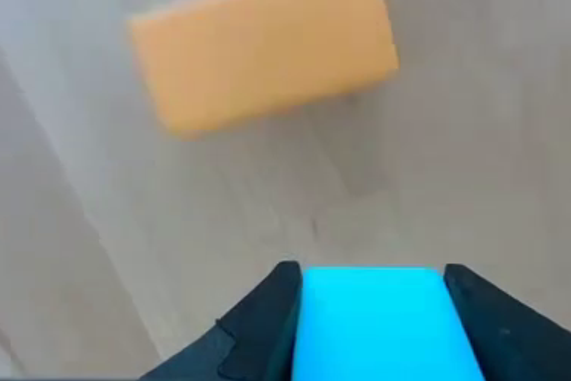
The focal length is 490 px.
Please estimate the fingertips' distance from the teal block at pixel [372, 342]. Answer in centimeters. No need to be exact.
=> approximately 3 cm
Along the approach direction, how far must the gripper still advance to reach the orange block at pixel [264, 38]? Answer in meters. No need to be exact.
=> approximately 0.03 m
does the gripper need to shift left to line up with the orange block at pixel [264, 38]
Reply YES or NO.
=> YES
